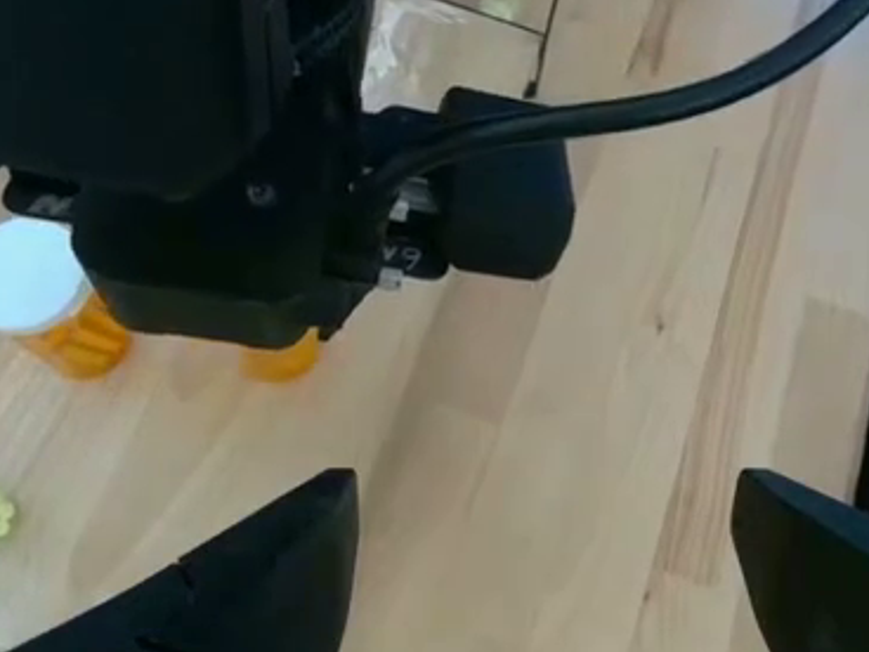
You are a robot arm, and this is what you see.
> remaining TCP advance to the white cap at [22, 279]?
The white cap at [22, 279] is 0.177 m ahead.
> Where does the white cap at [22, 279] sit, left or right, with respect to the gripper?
The answer is left.
